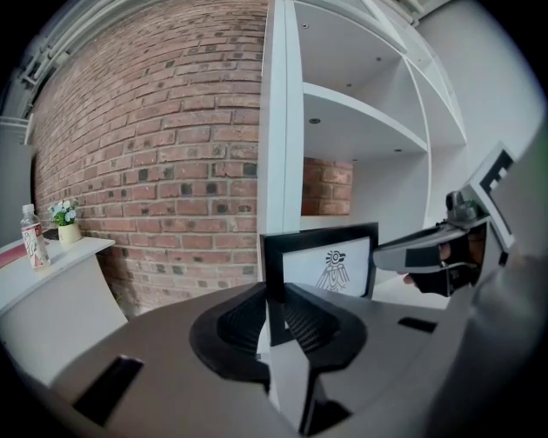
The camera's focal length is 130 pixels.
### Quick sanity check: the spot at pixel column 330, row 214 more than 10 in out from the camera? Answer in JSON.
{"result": true}

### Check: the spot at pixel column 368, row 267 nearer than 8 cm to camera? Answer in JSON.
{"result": false}

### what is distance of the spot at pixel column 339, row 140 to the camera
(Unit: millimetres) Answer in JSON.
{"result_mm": 199}

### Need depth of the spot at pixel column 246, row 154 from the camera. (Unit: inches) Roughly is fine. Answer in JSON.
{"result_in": 15}

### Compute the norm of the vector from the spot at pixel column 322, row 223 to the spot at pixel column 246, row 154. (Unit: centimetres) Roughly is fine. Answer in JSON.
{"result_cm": 32}

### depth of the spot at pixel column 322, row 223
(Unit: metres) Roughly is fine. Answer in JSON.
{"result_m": 0.38}

